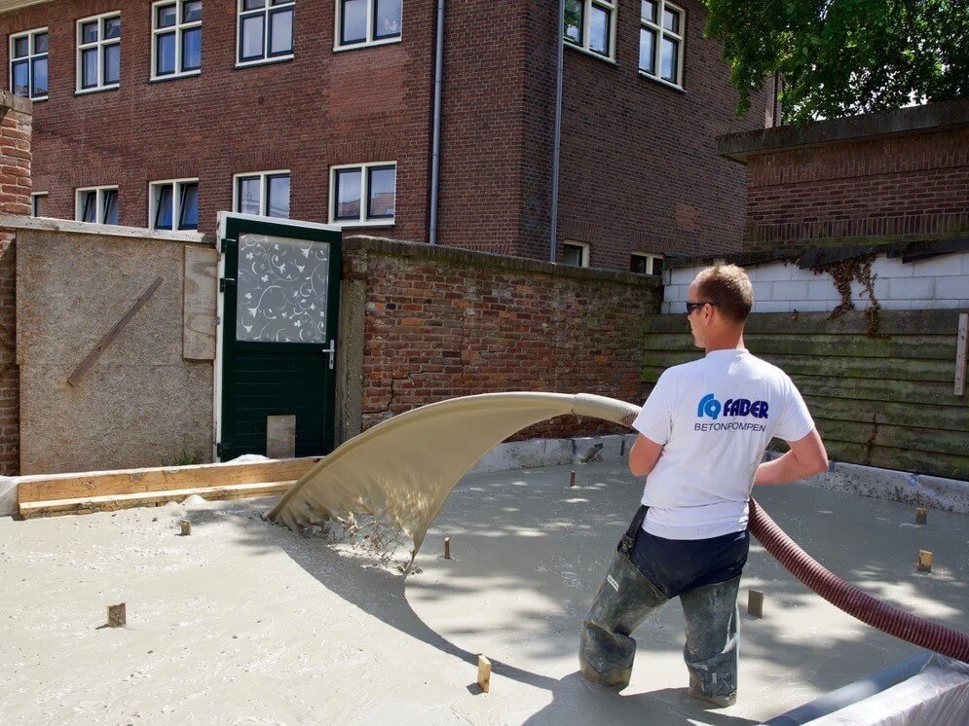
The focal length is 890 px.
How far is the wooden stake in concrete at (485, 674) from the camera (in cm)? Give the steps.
Edge pixels: (485, 656), (483, 692)
Actual span ≈ 17.1 cm
Span in pixels = √((485 − 483)² + (692 − 656)²) = 36 px
Distance from the camera = focal length × actual span / span in pixels = 890 × 17.1 / 36 = 422.8 cm
